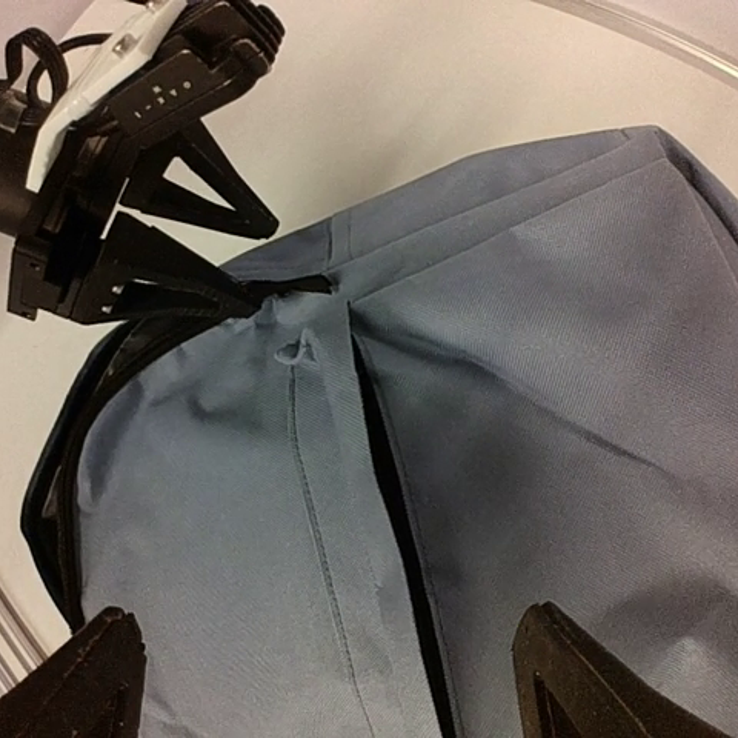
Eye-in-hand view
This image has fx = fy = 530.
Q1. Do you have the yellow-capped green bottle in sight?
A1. No.

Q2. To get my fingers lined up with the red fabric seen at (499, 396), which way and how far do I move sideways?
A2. The camera can't see the red fabric from here.

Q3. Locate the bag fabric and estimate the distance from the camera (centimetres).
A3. (545, 400), 18.1 cm

